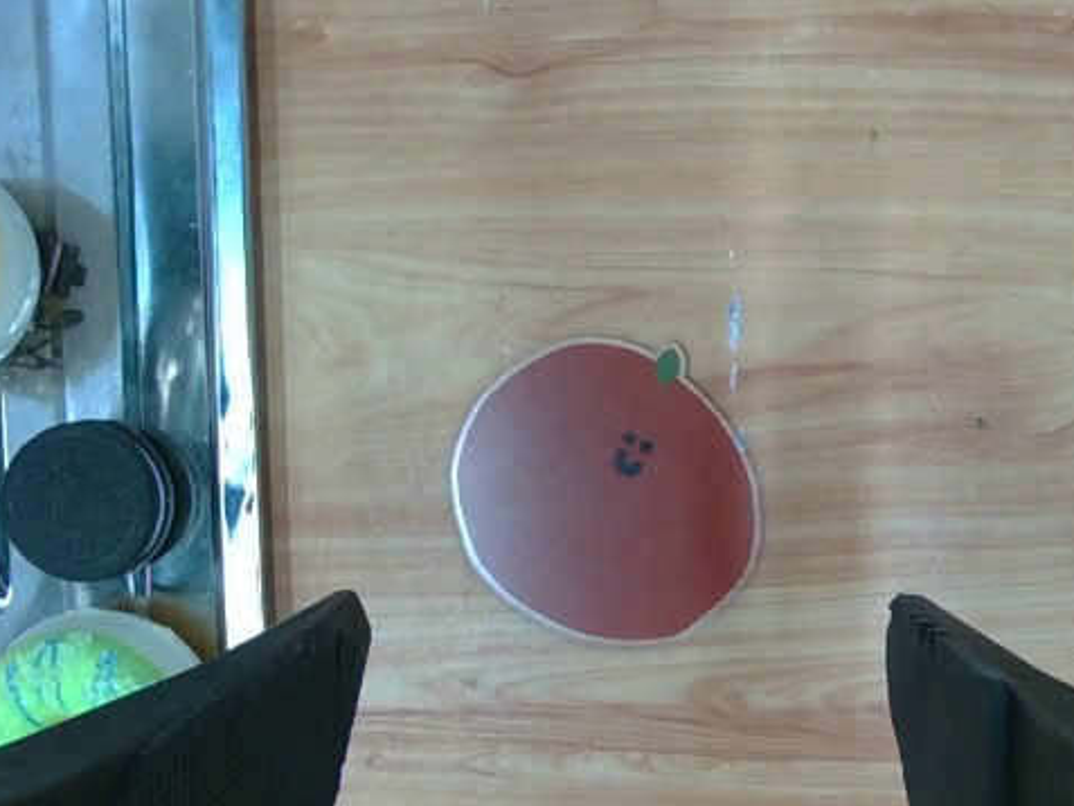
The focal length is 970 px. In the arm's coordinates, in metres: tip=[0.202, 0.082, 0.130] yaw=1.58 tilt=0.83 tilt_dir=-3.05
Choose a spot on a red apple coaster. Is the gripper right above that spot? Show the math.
Red apple coaster: at (606, 489)
Spot straight below the gripper: (686, 550)
Offset right in the picture: about -0.023 m
Offset up in the picture: about 0.016 m
Picture right, in the arm's axes = (cos(yaw), sin(yaw)) = (cos(1.58), sin(1.58)) = (-0.009, 1.000)
Picture up, in the arm's axes = (-sin(yaw), cos(yaw)) = (-1.000, -0.009)
Move = offset right * picture right + offset up * picture up = -0.023 * (-0.009, 1.000) + 0.016 * (-1.000, -0.009) = (-0.016, -0.023) m
New position = tip + move = (0.202, 0.082) + (-0.016, -0.023) = (0.186, 0.059) m
Length of the move = sqrt((-0.016)^2 + (-0.023)^2) = 0.028 m
Lined up (within 0.02 m)? 0.028 >= 0.02, so no
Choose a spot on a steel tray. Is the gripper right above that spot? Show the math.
Steel tray: at (183, 300)
Spot straight below the gripper: (686, 550)
Offset right in the picture: about -0.144 m
Offset up in the picture: about 0.070 m
Picture right, in the arm's axes = (cos(yaw), sin(yaw)) = (cos(1.58), sin(1.58)) = (-0.009, 1.000)
Picture up, in the arm's axes = (-sin(yaw), cos(yaw)) = (-1.000, -0.009)
Move = offset right * picture right + offset up * picture up = -0.144 * (-0.009, 1.000) + 0.070 * (-1.000, -0.009) = (-0.069, -0.145) m
New position = tip + move = (0.202, 0.082) + (-0.069, -0.145) = (0.133, -0.063) m
Length of the move = sqrt((-0.069)^2 + (-0.145)^2) = 0.161 m
Lined up (within 0.02 m)? 0.161 >= 0.02, so no
